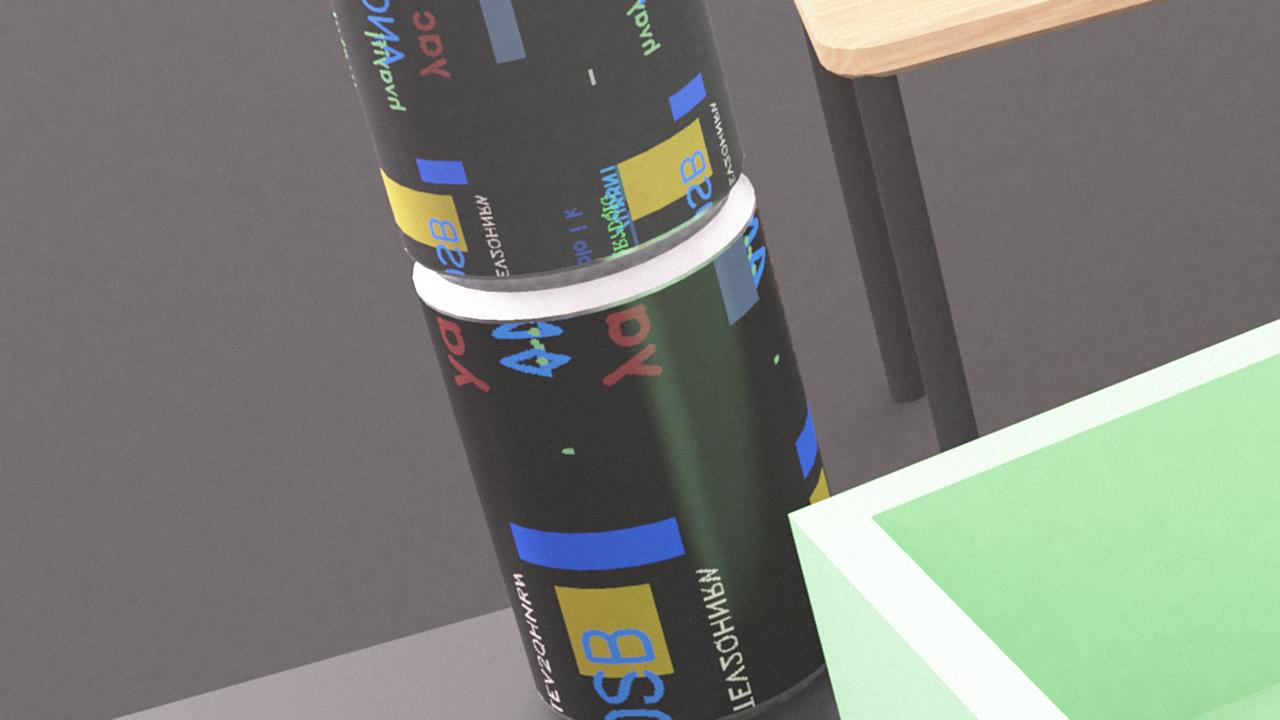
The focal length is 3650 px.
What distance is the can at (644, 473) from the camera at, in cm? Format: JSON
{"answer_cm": 75.2}
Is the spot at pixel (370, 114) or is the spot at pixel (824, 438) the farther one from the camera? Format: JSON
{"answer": "spot at pixel (824, 438)"}
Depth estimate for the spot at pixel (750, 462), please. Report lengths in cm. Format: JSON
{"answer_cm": 76.1}
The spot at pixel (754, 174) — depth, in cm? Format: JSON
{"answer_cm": 330.6}
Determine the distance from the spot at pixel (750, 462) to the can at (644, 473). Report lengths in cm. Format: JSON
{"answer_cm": 2.4}
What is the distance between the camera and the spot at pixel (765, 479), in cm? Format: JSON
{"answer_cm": 76.5}
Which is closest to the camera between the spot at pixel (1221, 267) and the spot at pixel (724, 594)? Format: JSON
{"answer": "spot at pixel (724, 594)"}
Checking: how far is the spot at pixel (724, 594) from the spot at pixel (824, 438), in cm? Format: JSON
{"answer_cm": 206.8}
